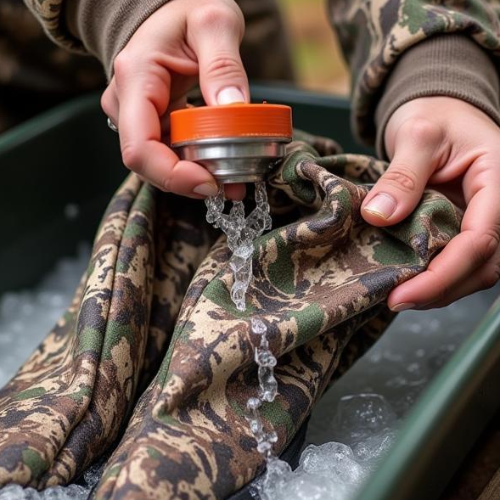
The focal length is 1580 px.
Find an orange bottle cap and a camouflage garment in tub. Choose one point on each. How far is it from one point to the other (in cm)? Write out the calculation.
Orange bottle cap: at (231, 122), depth ≈ 81.0 cm
Camouflage garment in tub: at (201, 341), depth ≈ 80.5 cm
Offset across the image ≈ 11.3 cm
Depth offset = 81.0 - 80.5 = 0.5 cm
Distance = √(offset across the image² + depth offset²) = √(11.3² + 0.5²) = 11.3 cm
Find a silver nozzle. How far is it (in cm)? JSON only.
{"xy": [235, 156], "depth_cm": 82.0}
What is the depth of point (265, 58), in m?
1.296
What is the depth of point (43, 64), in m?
1.178
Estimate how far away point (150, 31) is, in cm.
86.6
